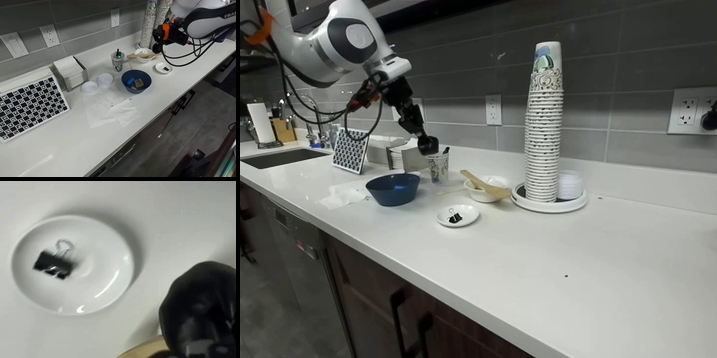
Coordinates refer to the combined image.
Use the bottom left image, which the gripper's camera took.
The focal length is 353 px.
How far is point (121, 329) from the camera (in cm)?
45.9
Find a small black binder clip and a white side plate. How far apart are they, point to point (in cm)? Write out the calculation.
Small black binder clip: at (53, 266), depth ≈ 36.4 cm
White side plate: at (102, 253), depth ≈ 37.5 cm
Offset across the image ≈ 5.1 cm
Depth offset = 37.5 − 36.4 = 1.1 cm
Total distance = √(offset across the image² + depth offset²) = √(5.1² + 1.1²) = 5.2 cm
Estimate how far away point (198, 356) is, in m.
0.131
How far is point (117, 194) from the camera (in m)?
0.339
